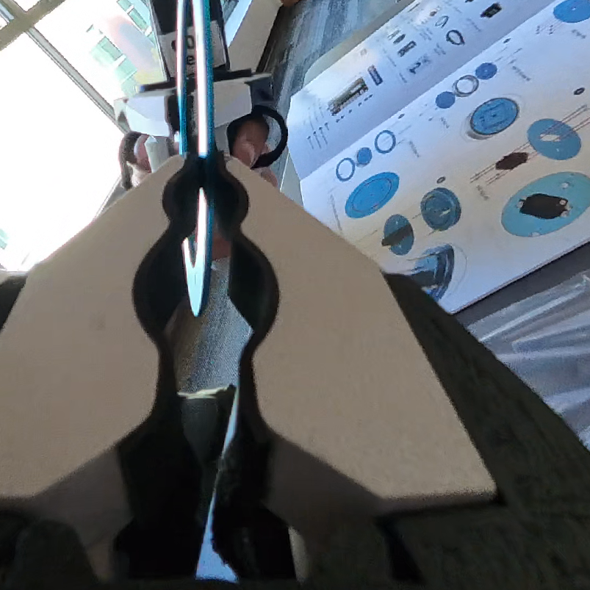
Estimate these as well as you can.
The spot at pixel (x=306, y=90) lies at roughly five hundred seventy-four millimetres from the camera.
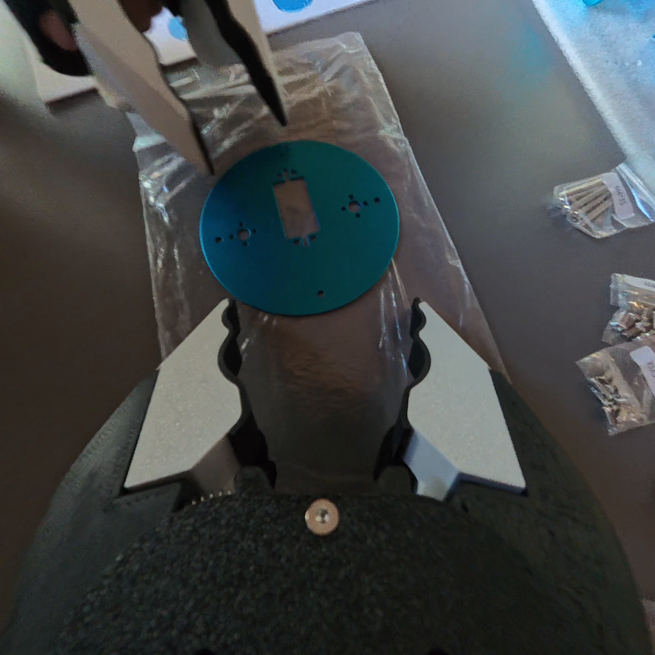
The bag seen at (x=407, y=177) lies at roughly one hundred seventy-six millimetres from the camera.
